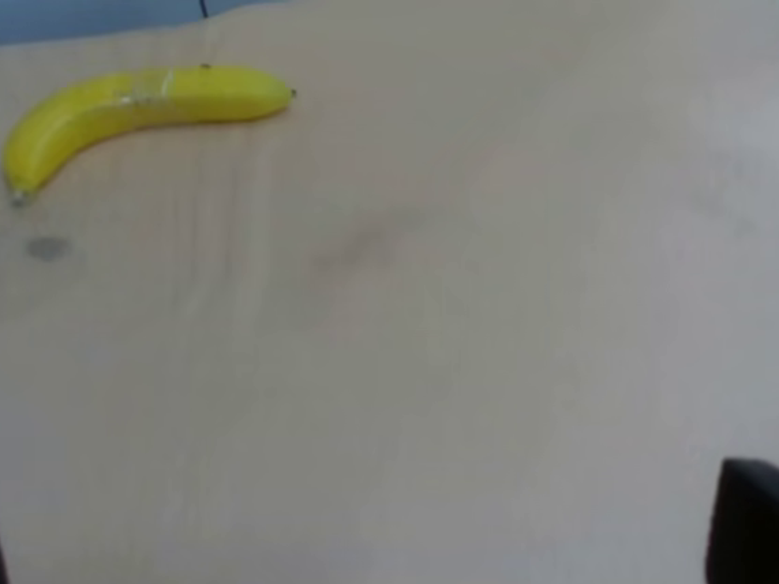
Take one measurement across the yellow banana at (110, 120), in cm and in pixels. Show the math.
Actual size ≈ 16.6 cm
Edges: (4, 158), (256, 70)
Size in the image = √((256 − 4)² + (158 − 70)²) = 267 px
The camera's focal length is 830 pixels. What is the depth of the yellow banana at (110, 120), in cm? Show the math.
Distance from the camera = focal length × actual size / size in the image = 830 × 16.6 / 267 = 51.6 cm
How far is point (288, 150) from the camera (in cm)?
54.4
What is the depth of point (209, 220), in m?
0.510
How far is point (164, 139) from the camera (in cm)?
55.3
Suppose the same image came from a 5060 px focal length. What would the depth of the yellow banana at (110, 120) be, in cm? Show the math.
Distance from the camera = focal length × actual size / size in the image = 5060 × 16.6 / 267 = 314.6 cm
